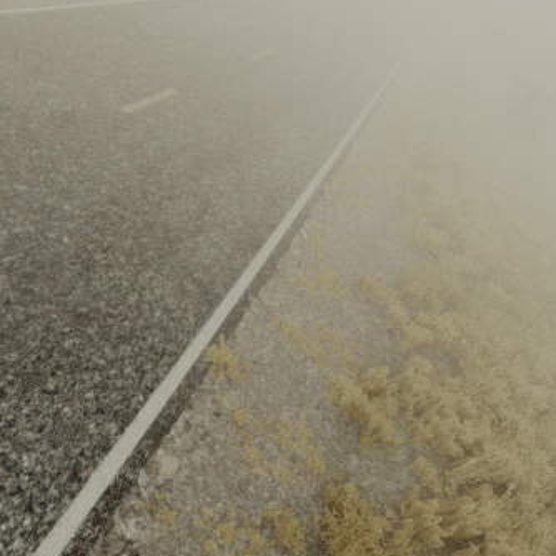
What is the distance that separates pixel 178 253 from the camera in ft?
24.7

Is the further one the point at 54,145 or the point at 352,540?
the point at 54,145

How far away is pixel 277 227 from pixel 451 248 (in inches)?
224

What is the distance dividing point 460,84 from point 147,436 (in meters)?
30.3

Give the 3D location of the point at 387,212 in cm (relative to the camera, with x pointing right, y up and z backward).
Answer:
(251, 150, -1304)

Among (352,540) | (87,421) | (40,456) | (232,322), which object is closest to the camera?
(40,456)

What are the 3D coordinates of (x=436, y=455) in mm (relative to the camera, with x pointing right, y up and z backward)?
(2161, -2468, -7445)

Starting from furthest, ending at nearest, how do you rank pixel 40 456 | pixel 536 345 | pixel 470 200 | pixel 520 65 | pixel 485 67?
1. pixel 485 67
2. pixel 520 65
3. pixel 470 200
4. pixel 536 345
5. pixel 40 456

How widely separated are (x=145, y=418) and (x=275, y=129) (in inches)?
362

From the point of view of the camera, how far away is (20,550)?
3.81 meters

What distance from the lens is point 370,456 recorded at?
6.70 metres

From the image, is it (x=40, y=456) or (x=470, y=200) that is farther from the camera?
(x=470, y=200)

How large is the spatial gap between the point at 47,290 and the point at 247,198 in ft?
15.4

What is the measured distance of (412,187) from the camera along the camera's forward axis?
1527 cm

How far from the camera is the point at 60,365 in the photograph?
17.0 ft

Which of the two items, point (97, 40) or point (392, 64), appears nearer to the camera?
point (97, 40)

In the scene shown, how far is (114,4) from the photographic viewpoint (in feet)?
47.3

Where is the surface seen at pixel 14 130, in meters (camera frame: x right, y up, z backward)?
(-3.92, 2.16, -7.69)

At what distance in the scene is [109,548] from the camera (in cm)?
428

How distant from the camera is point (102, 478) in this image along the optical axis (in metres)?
4.57

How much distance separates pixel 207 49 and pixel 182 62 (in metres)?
2.01

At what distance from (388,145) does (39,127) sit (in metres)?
11.6
